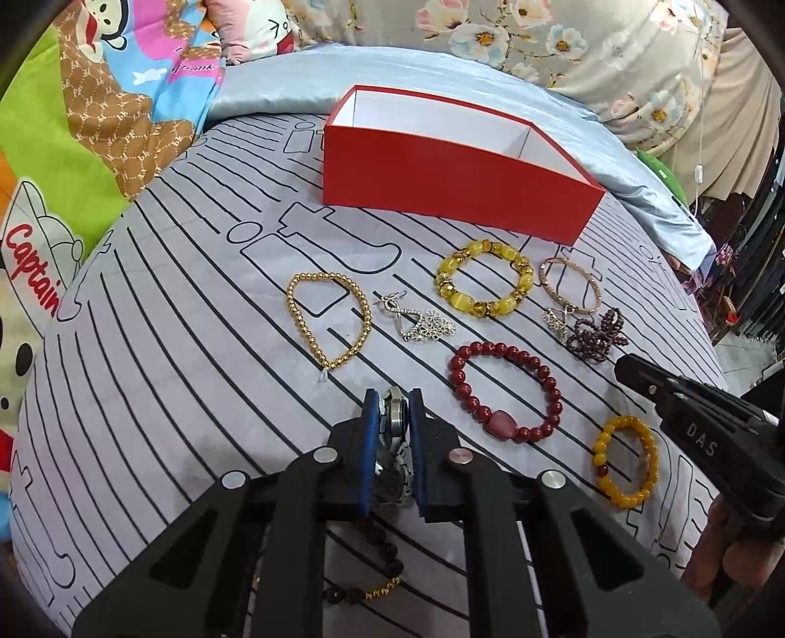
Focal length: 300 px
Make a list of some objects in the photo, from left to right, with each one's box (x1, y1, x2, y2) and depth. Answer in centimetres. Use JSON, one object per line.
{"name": "gold bead bracelet", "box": [286, 272, 372, 378], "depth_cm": 14.1}
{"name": "red box", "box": [323, 85, 605, 245], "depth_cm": 17.8}
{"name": "yellow bead bracelet", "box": [434, 239, 534, 318], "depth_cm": 17.4}
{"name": "dark red bead bracelet", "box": [448, 342, 563, 443], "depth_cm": 13.2}

